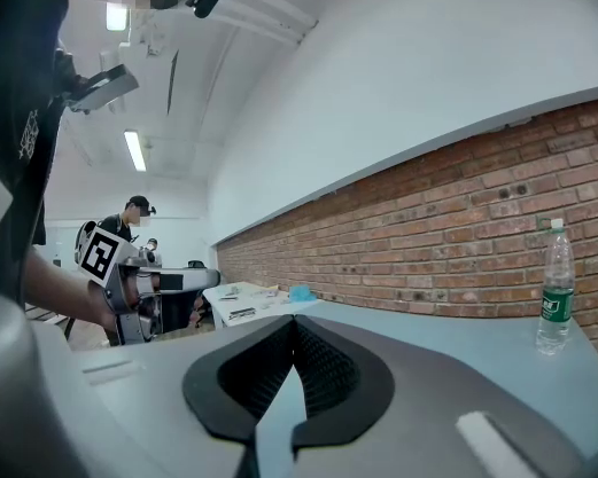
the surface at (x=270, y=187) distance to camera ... 4.3 feet
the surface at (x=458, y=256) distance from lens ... 1.6 feet
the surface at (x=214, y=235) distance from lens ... 10.4 feet
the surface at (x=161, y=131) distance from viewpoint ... 6.6 feet
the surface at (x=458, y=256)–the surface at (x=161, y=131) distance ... 11.7 feet
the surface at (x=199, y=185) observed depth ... 12.3 feet
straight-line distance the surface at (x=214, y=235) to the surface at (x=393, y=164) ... 10.7 feet
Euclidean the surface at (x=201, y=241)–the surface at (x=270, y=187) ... 10.2 feet
